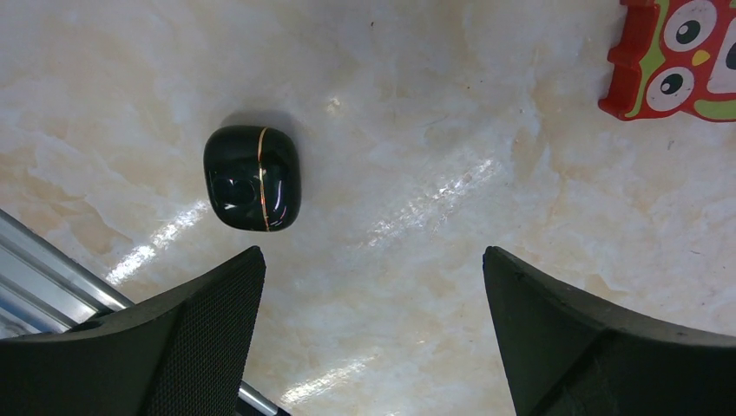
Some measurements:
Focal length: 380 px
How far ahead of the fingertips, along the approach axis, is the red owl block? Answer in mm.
55 mm
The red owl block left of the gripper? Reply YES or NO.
NO
